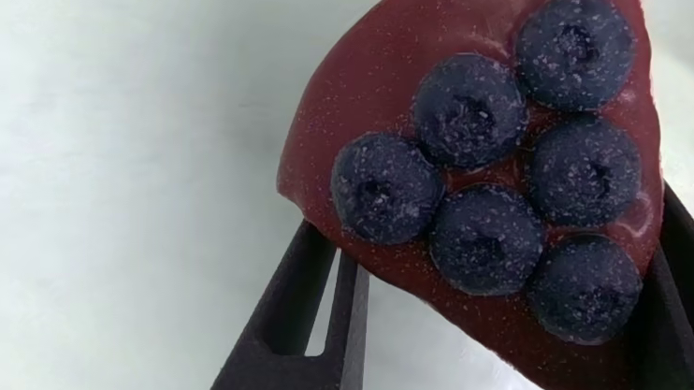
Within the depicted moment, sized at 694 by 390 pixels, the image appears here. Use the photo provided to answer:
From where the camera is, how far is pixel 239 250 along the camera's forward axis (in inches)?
7.44

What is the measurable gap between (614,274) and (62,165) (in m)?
0.16

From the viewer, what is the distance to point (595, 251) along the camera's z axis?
8.8cm

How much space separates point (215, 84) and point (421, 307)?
0.09 m

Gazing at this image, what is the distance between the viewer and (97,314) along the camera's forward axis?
7.65 inches

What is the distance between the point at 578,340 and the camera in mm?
92

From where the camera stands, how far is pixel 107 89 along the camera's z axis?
185 millimetres

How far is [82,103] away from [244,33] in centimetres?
5.1

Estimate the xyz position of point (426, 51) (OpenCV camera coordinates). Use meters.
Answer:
(0.012, -0.022, 0.093)

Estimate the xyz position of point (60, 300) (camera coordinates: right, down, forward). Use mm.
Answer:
(-84, 32, 194)

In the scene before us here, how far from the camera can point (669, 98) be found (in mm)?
175

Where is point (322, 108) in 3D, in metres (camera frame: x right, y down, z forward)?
(-0.004, -0.014, 0.102)

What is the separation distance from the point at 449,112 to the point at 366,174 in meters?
0.01

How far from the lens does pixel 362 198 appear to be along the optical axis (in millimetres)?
91

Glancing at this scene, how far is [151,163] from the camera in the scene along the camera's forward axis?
0.614 ft

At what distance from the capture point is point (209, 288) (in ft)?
0.63

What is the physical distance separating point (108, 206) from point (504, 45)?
5.47 inches

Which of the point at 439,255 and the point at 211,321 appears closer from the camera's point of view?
the point at 439,255

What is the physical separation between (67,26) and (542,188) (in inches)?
5.93

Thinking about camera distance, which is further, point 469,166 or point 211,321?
point 211,321
